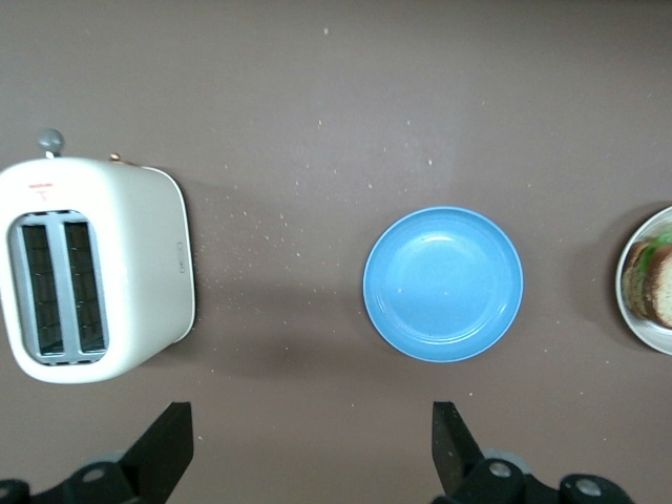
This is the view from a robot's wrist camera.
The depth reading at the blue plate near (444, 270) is 52.1 cm.
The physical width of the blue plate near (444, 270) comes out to 19.7 cm.
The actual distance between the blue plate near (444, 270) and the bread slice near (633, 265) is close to 22.8 cm.
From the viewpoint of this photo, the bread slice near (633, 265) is 49.5 cm away.
